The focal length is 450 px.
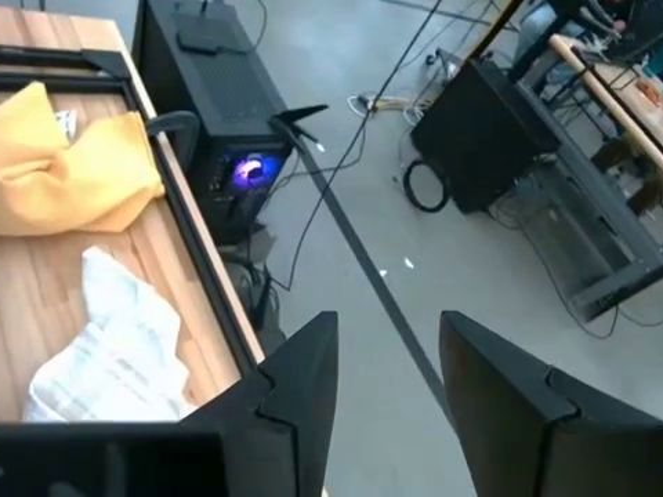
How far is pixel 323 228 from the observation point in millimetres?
2020

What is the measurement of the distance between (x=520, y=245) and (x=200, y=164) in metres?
2.152

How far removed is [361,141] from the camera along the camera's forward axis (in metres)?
2.527

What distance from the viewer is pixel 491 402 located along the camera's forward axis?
2.99 inches

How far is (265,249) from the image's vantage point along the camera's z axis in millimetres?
1553

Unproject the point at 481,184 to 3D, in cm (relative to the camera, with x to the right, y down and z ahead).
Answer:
(81.6, -34.8, 241.1)

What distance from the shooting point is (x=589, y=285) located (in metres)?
2.660

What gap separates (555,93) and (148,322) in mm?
2955

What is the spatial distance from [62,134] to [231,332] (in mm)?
350

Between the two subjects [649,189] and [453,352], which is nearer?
[453,352]

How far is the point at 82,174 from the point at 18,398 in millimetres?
260

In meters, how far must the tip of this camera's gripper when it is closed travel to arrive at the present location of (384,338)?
1.780

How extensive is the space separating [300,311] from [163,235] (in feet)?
3.665

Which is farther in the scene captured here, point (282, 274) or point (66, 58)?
point (282, 274)

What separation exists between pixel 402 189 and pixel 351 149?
35.3cm

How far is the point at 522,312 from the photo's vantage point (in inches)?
93.00

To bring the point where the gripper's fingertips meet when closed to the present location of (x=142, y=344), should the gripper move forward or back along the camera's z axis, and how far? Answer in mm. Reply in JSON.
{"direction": "forward", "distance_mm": 388}

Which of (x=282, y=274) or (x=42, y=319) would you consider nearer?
(x=42, y=319)

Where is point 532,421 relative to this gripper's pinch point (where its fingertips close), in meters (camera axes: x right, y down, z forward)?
(0.013, 0.005, -0.046)

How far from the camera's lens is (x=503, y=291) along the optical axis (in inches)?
93.64

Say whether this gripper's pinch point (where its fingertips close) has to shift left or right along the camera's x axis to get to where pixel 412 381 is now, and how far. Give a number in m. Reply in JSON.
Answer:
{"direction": "right", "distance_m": 0.312}

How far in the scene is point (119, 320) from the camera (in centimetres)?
51.3

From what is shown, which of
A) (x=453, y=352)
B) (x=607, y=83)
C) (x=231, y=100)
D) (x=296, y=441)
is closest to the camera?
(x=296, y=441)

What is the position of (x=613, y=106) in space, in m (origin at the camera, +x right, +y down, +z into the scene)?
(1.357, -0.680, 2.090)

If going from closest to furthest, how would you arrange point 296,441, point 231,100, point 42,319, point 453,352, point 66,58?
point 296,441, point 453,352, point 42,319, point 66,58, point 231,100

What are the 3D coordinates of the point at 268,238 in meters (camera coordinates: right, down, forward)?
(-0.211, -0.035, 1.547)

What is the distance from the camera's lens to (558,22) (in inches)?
95.41
